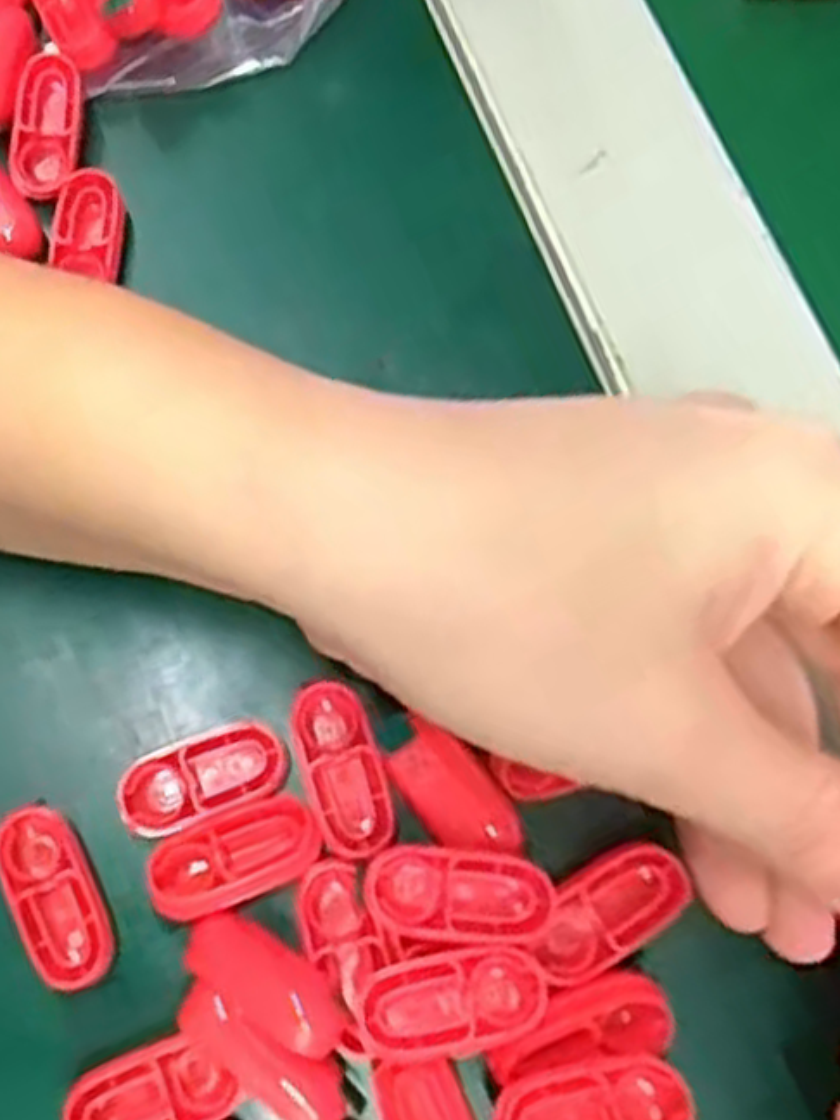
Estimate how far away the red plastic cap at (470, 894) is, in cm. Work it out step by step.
Edge pixels: (363, 887), (552, 908)
True size ~ 3.6 cm
Apparent size = sqrt((552 - 363)**2 + (908 - 887)**2) = 190 px
Focal length ~ 1170 px
Depth = focal length * true size / apparent size = 1170 * 3.6 / 190 = 22.2 cm
